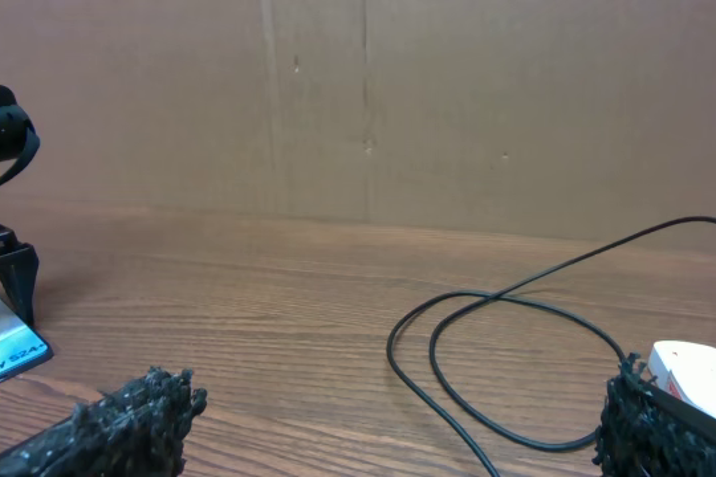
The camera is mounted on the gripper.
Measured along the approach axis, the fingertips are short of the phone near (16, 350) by 9.0 inches.
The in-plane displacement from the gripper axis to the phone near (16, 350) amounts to 13.5 inches to the left and 7.0 inches down.
